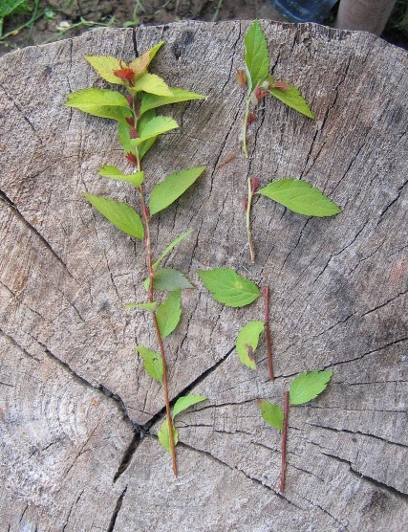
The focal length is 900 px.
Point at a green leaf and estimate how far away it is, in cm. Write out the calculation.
Pixel: (300, 197)
Edges: (265, 187), (340, 211)
Apparent size = √((340 − 265)² + (211 − 187)²) = 79 px
True size ≈ 3.9 cm
Depth = focal length × true size / apparent size = 900 × 3.9 / 79 = 44.4 cm
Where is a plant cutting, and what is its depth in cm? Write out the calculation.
Pixel: (161, 194)
Edges: (123, 60), (173, 470)
Apparent size = √((173 − 123)² + (470 − 60)²) = 413 px
True size ≈ 20.5 cm
Depth = focal length × true size / apparent size = 900 × 20.5 / 413 = 44.7 cm
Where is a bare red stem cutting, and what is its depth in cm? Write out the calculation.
Pixel: (284, 442)
Edges: (282, 492), (287, 391)
Apparent size = √((287 − 282)² + (492 − 391)²) = 101 px
True size ≈ 4.9 cm
Depth = focal length × true size / apparent size = 900 × 4.9 / 101 = 43.7 cm
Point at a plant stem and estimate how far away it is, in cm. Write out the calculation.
Pixel: (152, 299)
Edges: (135, 103), (175, 474)
Apparent size = √((175 − 135)² + (474 − 103)²) = 373 px
True size ≈ 18.6 cm
Depth = focal length × true size / apparent size = 900 × 18.6 / 373 = 44.9 cm
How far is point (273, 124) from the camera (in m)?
0.452
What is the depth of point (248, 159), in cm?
45.2
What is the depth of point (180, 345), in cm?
45.4
